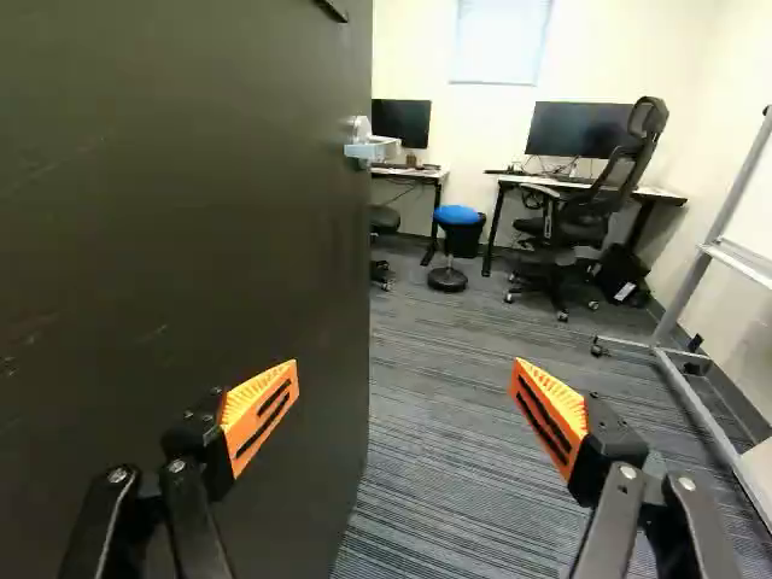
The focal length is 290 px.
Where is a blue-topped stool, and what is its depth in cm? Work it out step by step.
Pixel: (462, 223)
Endpoints: (441, 289), (462, 205)
Size in the image = √((462 − 441)² + (289 − 205)²) = 87 px
True size ≈ 60.9 cm
Depth = focal length × true size ÷ size in the image = 290 × 60.9 ÷ 87 = 203.0 cm
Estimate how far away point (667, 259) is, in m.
1.974
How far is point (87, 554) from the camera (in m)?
0.074
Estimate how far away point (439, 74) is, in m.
2.336
